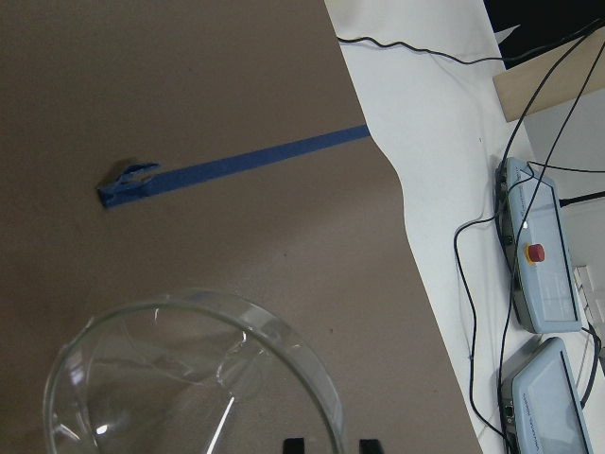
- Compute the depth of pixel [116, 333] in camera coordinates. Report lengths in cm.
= 19.8
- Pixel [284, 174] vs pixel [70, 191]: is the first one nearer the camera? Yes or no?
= No
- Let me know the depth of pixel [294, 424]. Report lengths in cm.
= 24.7
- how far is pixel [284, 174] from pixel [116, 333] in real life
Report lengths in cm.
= 13.8
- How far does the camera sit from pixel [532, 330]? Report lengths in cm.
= 68.4
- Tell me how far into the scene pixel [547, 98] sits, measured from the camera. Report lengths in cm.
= 76.8
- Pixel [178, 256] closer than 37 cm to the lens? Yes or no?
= Yes
